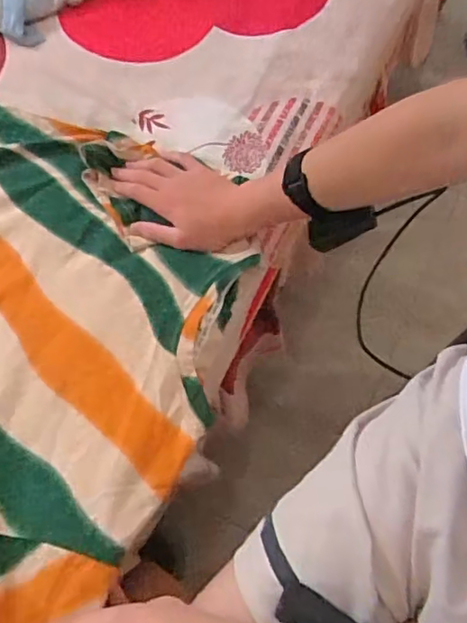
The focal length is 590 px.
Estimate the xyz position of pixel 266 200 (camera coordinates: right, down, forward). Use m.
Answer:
(0.034, -0.116, 0.601)

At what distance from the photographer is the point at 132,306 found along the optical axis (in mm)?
614

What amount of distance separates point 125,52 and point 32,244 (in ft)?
1.239

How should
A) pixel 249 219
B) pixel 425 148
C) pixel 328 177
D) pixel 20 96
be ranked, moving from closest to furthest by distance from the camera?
pixel 425 148 < pixel 328 177 < pixel 249 219 < pixel 20 96

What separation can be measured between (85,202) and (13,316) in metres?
0.156

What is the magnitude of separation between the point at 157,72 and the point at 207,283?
0.309 metres

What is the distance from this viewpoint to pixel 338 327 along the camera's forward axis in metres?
1.181

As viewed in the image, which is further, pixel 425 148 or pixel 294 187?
pixel 294 187

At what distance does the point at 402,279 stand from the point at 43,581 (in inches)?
35.01

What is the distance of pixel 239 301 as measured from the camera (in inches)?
25.58

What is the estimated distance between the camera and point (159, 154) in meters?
0.712

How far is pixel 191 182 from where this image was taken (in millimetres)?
657

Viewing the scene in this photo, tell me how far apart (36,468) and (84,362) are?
0.106m

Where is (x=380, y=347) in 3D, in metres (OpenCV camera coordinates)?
(0.296, 0.071, 1.189)

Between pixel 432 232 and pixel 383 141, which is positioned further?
pixel 432 232

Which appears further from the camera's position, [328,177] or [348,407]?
[348,407]

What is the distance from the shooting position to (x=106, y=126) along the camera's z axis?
722mm

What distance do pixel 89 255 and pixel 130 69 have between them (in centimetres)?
27.0

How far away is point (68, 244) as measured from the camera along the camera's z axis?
2.148 ft

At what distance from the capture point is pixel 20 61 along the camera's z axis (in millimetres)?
749

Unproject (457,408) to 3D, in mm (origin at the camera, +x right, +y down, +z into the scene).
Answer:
(194, 83, 511)

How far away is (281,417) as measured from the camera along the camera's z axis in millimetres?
1183

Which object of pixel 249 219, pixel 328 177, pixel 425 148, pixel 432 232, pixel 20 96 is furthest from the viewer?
pixel 432 232
